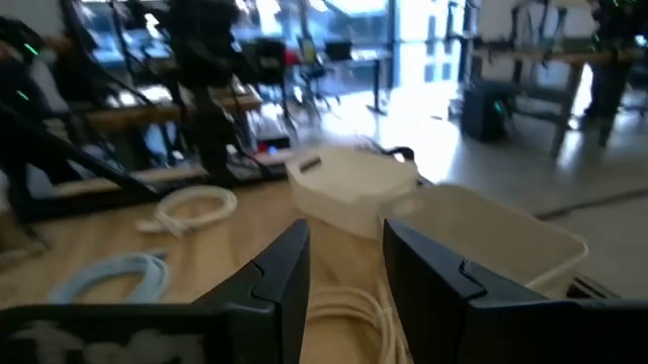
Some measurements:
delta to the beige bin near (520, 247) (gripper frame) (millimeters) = right: 220; down: 153; forward: 235
